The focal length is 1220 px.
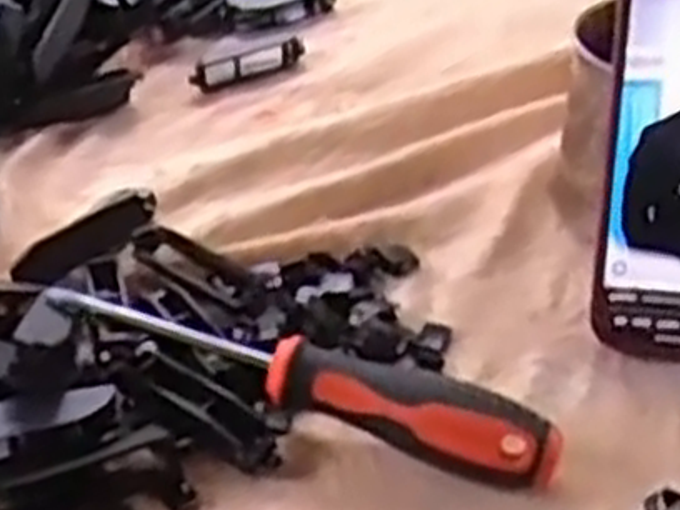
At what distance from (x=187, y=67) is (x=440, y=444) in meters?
0.31

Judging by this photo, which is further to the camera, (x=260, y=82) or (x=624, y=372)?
(x=260, y=82)

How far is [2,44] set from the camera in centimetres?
62.0

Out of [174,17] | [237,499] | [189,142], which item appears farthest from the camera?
[174,17]

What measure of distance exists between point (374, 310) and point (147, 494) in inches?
4.99

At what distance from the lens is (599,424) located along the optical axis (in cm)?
47.4

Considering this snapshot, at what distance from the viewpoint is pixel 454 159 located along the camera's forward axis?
1.962 ft

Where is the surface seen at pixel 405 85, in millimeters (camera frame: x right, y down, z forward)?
(34, -89, 649)

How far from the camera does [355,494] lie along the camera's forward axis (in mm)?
450

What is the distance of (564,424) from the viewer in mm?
474

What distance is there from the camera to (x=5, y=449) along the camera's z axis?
0.45m

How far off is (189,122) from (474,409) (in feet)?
0.86

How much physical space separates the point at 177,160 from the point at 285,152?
0.05 m

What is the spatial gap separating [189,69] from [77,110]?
6.8cm

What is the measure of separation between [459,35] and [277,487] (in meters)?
0.34

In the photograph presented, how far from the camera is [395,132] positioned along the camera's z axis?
61.6 cm

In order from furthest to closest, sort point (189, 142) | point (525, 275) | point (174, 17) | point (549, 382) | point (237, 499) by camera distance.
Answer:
point (174, 17) → point (189, 142) → point (525, 275) → point (549, 382) → point (237, 499)

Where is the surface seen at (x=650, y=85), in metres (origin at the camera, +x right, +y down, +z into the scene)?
(0.119, -0.065, 0.485)

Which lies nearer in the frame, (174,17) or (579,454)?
(579,454)

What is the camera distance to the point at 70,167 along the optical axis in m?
0.60

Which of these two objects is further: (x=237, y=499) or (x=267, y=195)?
(x=267, y=195)

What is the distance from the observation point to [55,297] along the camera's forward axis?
1.566 ft

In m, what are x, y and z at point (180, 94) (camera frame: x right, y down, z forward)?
(-0.086, -0.087, 0.655)
